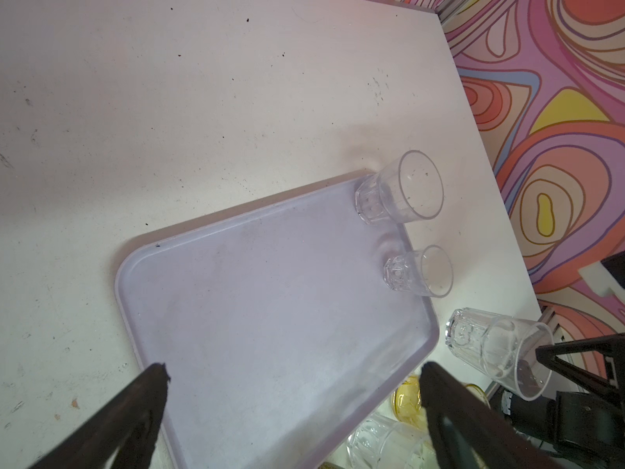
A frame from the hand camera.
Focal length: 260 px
Input: Looking at this photo, is the point at 423,290 or the point at 157,71 farther from where the picture was taken?
Output: The point at 423,290 is the farther one.
Input: Given 0.6 meters, is the point at 189,304 nearer the camera than that? Write 1 for yes and 0 for no.
Output: 1
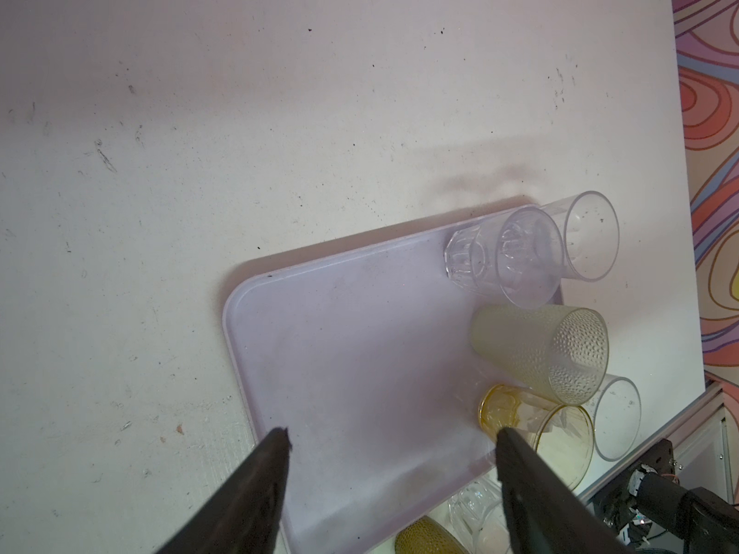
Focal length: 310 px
Input: Looking at this photo, is the point at 313,404 or the point at 707,459 farther from where the picture was taken?
Output: The point at 707,459 is the farther one.
Input: Given 0.13 meters, is the point at 119,424 nearer the camera than that? Write 1 for yes and 0 for no.
Output: 0
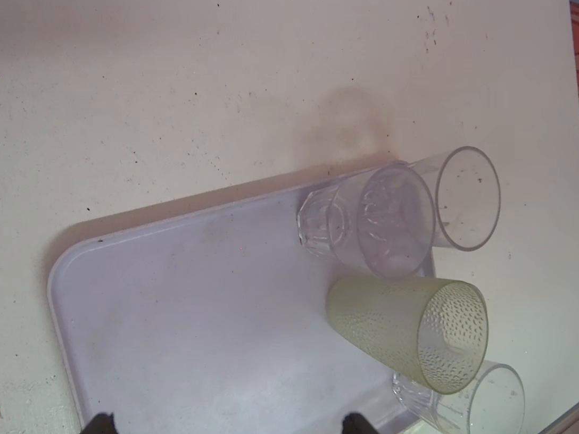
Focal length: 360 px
Input: Looking at this photo, is the point at 155,168 or the point at 571,80 farther from where the picture was taken?
Output: The point at 571,80 is the farther one.
Input: Given 0.6 meters, is the point at 229,110 nearer the camera than that? Write 1 for yes and 0 for no.
Output: 1
